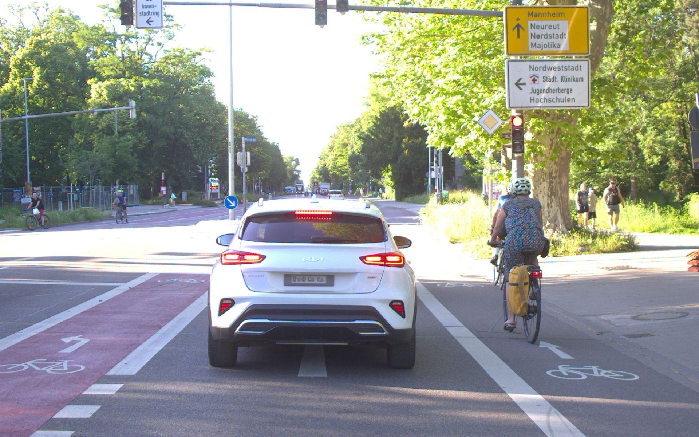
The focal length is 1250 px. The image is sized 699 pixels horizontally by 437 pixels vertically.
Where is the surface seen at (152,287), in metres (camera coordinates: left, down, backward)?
(3.07, 1.15, -19.73)

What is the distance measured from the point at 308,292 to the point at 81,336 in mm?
4122

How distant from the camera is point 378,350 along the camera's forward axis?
1085 cm

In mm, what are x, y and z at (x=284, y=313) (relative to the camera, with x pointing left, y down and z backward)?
(518, 812, -10246)

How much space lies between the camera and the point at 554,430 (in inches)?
329

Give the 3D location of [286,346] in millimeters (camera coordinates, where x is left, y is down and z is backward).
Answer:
(511, 1105, -10486)

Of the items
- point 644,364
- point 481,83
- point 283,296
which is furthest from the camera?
point 481,83

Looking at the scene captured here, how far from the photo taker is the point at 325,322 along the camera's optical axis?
10259 mm

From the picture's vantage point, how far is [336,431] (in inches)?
320

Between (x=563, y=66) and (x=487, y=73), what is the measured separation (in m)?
5.19

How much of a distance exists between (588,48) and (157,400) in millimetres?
19002

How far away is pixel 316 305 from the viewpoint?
10216mm

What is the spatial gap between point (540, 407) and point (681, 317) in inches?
258

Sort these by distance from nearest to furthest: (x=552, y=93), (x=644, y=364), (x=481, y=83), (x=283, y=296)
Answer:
(x=283, y=296)
(x=644, y=364)
(x=552, y=93)
(x=481, y=83)

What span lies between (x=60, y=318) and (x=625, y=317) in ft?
23.1

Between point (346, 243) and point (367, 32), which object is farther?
point (367, 32)

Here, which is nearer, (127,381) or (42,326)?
(127,381)

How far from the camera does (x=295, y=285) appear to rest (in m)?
10.2

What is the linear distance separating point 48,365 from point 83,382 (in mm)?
1088

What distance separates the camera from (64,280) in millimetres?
21224

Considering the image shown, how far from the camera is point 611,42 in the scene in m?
29.3

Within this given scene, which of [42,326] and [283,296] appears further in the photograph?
[42,326]

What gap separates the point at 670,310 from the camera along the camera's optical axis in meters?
15.9
